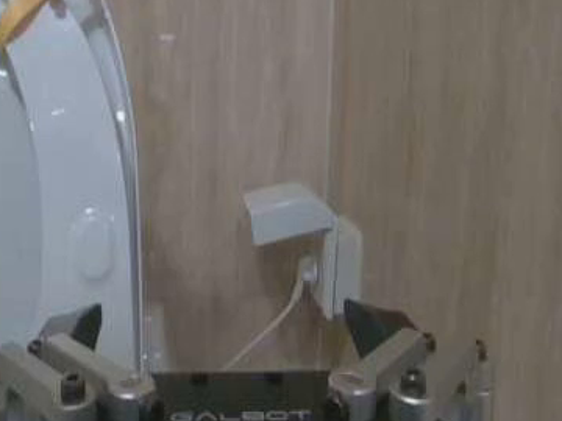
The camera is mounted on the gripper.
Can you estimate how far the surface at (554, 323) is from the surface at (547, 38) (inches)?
6.0 inches
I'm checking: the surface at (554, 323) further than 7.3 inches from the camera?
Yes
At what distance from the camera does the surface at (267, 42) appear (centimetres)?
76.1 centimetres
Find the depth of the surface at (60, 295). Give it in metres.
0.420 metres
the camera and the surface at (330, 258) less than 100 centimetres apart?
Yes
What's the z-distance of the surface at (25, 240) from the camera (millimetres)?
477 millimetres
